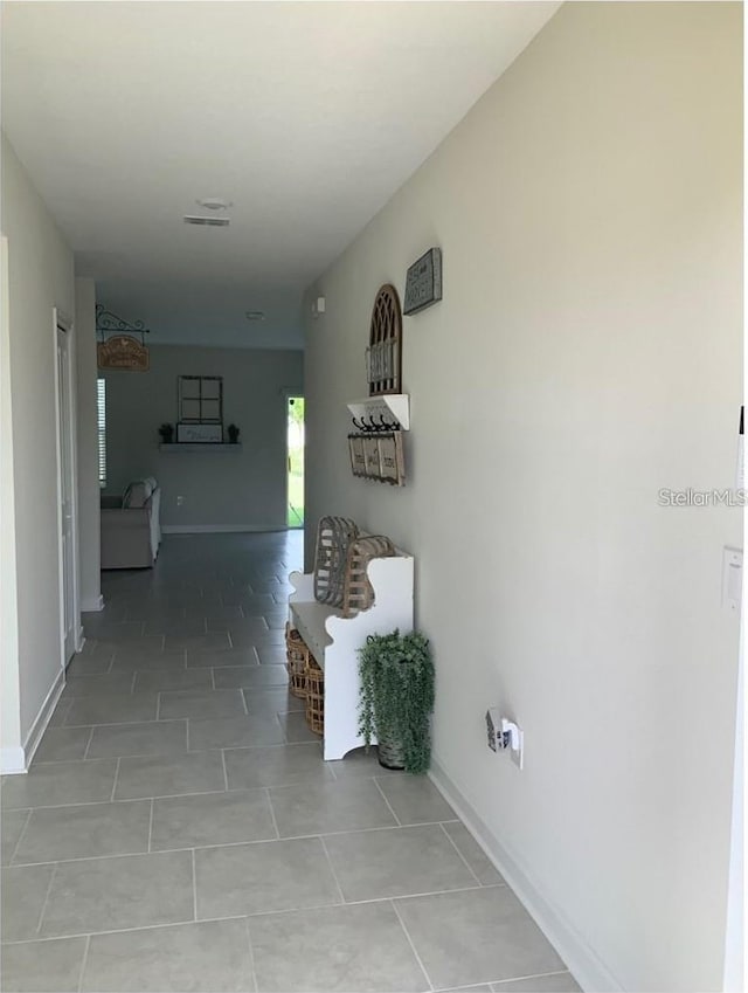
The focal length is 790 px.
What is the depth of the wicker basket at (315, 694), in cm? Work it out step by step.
Edge pixels: (314, 659), (314, 732)
True size: about 33.5 cm
Apparent size = 732 - 659 = 73 px
Depth = focal length * true size / apparent size = 790 * 33.5 / 73 = 362.5 cm
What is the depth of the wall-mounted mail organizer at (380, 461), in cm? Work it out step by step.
Edge pixels: (349, 458), (405, 458)
True size: about 26.5 cm
Apparent size = 405 - 349 = 56 px
Depth = focal length * true size / apparent size = 790 * 26.5 / 56 = 373.8 cm
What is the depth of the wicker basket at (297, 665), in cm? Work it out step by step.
Edge pixels: (291, 622), (295, 696)
True size: about 38.2 cm
Apparent size = sqrt((295 - 291)^2 + (696 - 622)^2) = 74 px
Depth = focal length * true size / apparent size = 790 * 38.2 / 74 = 407.8 cm
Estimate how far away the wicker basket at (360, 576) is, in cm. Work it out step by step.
Edge pixels: (364, 533), (353, 617)
True size: about 37.3 cm
Apparent size = sqrt((364 - 353)^2 + (617 - 533)^2) = 85 px
Depth = focal length * true size / apparent size = 790 * 37.3 / 85 = 346.7 cm
